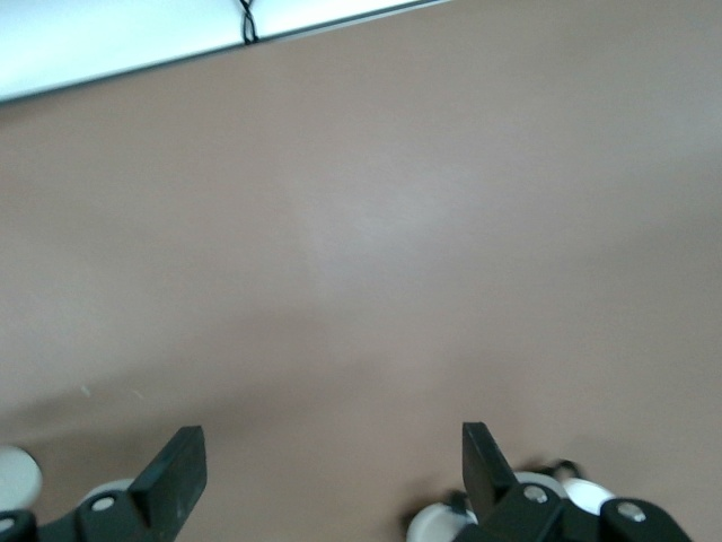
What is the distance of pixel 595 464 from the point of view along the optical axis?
0.620m

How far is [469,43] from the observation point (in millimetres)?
586

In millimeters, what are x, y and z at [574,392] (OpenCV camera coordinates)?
(299, 169, 614)

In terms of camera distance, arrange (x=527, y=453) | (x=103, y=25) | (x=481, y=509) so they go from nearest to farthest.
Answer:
(x=481, y=509) → (x=103, y=25) → (x=527, y=453)

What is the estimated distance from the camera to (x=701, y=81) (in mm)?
622

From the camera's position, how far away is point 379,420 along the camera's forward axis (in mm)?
587

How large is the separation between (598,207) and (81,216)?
0.687 metres

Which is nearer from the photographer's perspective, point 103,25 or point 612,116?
point 103,25

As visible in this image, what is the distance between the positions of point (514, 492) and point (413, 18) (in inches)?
24.15

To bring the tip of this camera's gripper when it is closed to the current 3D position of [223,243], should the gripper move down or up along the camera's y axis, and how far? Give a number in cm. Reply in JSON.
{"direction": "up", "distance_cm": 9.8}

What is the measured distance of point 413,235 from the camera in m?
0.585

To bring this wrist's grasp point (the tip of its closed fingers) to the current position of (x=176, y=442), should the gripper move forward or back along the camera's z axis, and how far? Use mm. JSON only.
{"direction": "back", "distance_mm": 29}

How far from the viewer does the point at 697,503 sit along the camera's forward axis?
2.094 ft

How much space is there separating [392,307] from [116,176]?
0.388 meters

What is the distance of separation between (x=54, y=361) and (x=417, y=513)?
0.513 metres

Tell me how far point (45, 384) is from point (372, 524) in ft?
1.510

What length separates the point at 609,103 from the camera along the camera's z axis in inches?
23.97

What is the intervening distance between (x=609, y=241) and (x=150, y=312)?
0.630 metres

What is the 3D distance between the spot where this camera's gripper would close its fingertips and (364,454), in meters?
0.461

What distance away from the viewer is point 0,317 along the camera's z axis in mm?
534

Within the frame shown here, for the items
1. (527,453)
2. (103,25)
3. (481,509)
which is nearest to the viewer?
(481,509)

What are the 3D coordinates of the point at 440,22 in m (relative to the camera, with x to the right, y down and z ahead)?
(0.103, -0.336, 0.581)

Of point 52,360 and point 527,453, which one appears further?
point 527,453

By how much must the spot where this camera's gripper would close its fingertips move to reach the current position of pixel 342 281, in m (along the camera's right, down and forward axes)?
(-0.017, -0.048, 0.413)

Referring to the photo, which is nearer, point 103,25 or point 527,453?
point 103,25

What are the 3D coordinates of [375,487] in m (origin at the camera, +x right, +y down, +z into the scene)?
(0.015, 0.290, 0.588)

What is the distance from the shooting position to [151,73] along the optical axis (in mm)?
545
